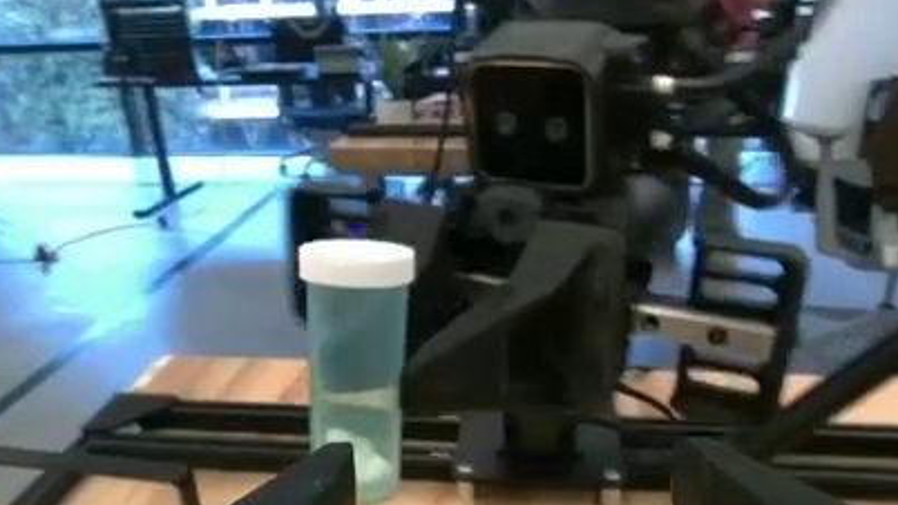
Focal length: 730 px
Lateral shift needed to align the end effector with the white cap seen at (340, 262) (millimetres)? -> Roughly 33 mm left.
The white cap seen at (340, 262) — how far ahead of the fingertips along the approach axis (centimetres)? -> 6.0 cm.
